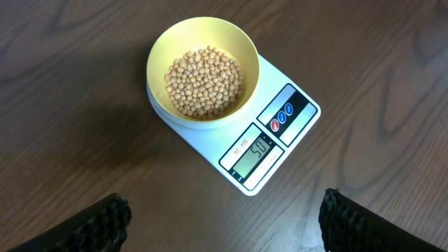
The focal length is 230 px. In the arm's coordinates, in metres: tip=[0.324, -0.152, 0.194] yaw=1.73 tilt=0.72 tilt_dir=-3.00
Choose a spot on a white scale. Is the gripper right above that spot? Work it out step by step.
White scale: at (280, 140)
Where the gripper would land: (223, 194)
Gap right in the picture ≈ 0.072 m
Gap up in the picture ≈ 0.066 m
Picture right, in the arm's axes = (cos(yaw), sin(yaw)) = (cos(1.73), sin(1.73)) = (-0.159, 0.987)
Picture up, in the arm's axes = (-sin(yaw), cos(yaw)) = (-0.987, -0.159)
Move = gap right * picture right + gap up * picture up = 0.072 * (-0.159, 0.987) + 0.066 * (-0.987, -0.159) = (-0.077, 0.061) m
Target = tip + move = (0.324, -0.152) + (-0.077, 0.061) = (0.247, -0.091) m
Length of the move = sqrt((-0.077)^2 + 0.061^2) = 0.098 m
Lined up (within 0.02 m)? 0.098 >= 0.02, so no
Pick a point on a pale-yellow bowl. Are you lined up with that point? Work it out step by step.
Pale-yellow bowl: at (203, 66)
Where the gripper would land: (223, 194)
Gap right in the picture ≈ -0.027 m
Gap up in the picture ≈ 0.150 m
Picture right, in the arm's axes = (cos(yaw), sin(yaw)) = (cos(1.73), sin(1.73)) = (-0.159, 0.987)
Picture up, in the arm's axes = (-sin(yaw), cos(yaw)) = (-0.987, -0.159)
Move = gap right * picture right + gap up * picture up = -0.027 * (-0.159, 0.987) + 0.150 * (-0.987, -0.159) = (-0.144, -0.050) m
Target = tip + move = (0.324, -0.152) + (-0.144, -0.050) = (0.180, -0.202) m
Length of the move = sqrt((-0.144)^2 + (-0.050)^2) = 0.152 m
Lined up (within 0.02 m)? 0.152 >= 0.02, so no
